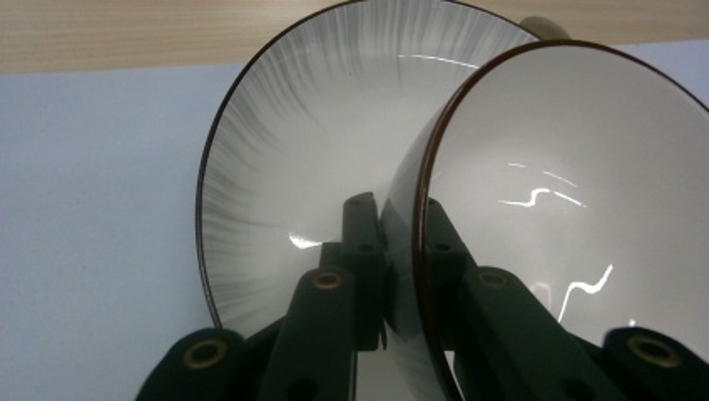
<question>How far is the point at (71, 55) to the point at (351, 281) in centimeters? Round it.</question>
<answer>17 centimetres</answer>
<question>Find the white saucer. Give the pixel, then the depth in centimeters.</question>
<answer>(291, 166), 13 centimetres</answer>
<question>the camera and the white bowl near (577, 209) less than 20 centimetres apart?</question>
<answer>yes</answer>
